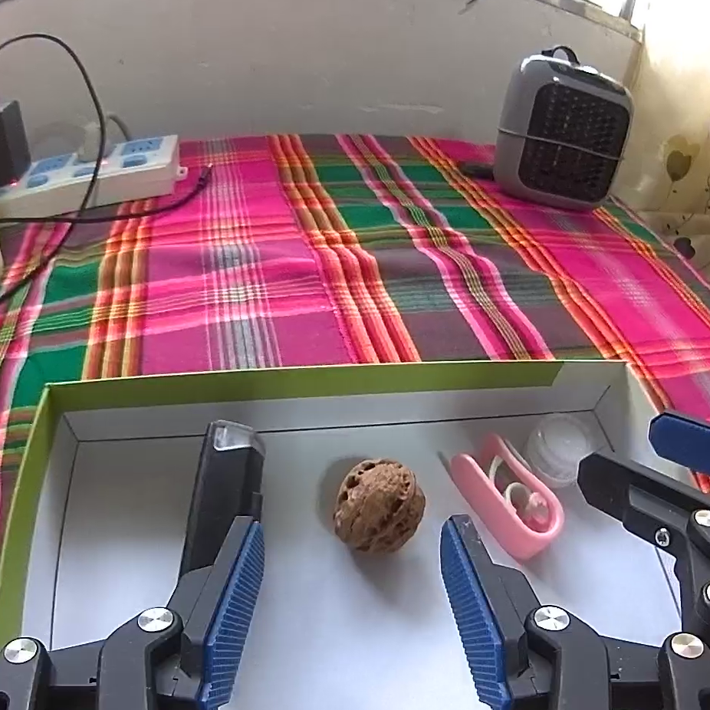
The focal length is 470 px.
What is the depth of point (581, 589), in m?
0.155
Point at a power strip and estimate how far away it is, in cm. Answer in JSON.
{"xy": [91, 175], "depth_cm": 28.1}
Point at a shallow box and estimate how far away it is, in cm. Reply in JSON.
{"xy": [275, 378], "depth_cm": 16.3}
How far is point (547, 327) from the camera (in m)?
0.250
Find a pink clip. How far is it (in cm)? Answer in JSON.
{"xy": [513, 501], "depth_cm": 16.5}
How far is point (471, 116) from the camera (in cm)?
50.5
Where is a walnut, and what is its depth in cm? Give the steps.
Location: (379, 504)
Endpoints: (368, 553), (391, 459)
Apparent span = √((391 − 368)² + (553 − 459)²) = 97 px
Real span ≈ 3.1 cm
Distance from the camera = focal length × real span / apparent span = 470 × 3.1 / 97 = 15.0 cm
